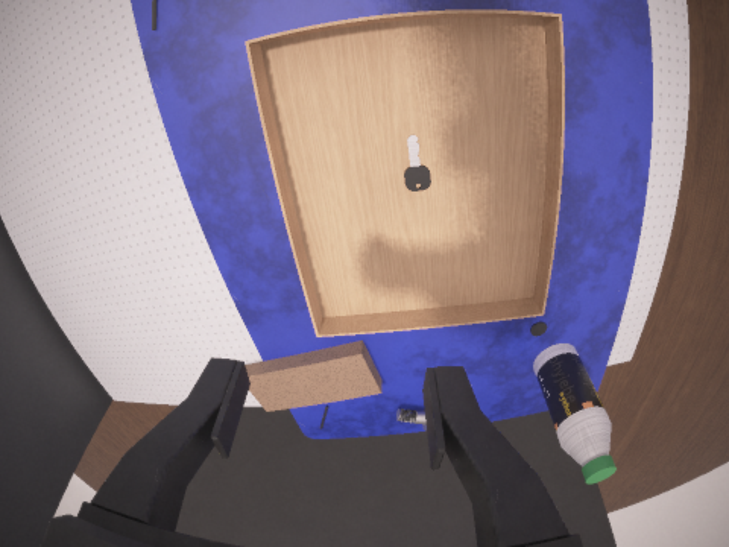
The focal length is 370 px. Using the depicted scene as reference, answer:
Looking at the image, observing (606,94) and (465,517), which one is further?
(465,517)

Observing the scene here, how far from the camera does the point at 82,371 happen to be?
429 millimetres

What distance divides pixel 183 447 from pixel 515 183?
267mm

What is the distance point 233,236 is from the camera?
11.70 inches

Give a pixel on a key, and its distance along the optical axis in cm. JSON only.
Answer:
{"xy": [416, 169], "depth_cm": 25.5}

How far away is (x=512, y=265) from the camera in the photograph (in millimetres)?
297

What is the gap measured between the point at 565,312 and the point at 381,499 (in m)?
0.432

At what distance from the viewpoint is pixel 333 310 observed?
331mm

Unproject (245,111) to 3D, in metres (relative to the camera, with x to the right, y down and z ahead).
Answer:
(-0.087, -0.118, 0.241)

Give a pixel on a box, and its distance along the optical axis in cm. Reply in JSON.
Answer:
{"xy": [315, 377], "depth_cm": 35.7}

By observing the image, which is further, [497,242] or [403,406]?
[403,406]

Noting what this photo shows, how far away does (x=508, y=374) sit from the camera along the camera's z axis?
0.376 metres

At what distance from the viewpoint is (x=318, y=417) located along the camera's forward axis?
0.429m

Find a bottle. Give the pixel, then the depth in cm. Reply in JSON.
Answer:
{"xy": [576, 411], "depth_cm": 28.0}

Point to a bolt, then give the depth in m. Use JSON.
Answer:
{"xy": [412, 417], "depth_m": 0.390}

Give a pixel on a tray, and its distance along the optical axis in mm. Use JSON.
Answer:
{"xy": [468, 148], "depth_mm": 247}

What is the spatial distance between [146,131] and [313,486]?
0.596 metres

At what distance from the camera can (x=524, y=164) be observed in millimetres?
250

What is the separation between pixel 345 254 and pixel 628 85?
27.2 cm

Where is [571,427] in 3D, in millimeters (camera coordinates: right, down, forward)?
(186, 139, 273)

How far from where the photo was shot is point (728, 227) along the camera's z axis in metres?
1.136

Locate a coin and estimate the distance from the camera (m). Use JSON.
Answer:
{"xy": [538, 328], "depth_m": 0.336}

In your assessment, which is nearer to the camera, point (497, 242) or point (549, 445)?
point (497, 242)
